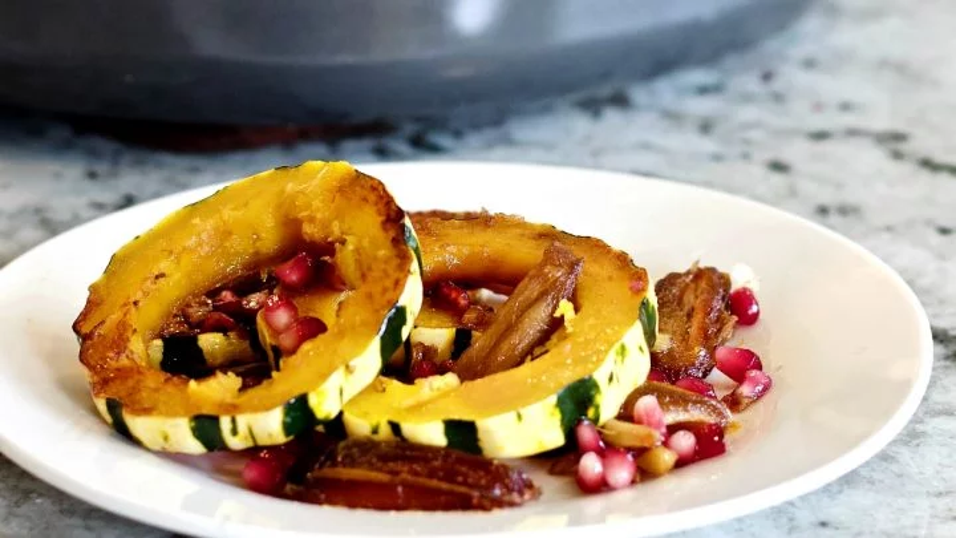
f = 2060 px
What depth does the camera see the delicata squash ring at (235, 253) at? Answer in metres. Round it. 0.45 m
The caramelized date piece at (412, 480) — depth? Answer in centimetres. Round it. 39 cm
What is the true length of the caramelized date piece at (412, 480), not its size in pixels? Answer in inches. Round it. 2 in
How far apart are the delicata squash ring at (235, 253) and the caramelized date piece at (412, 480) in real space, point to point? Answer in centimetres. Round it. 9 cm
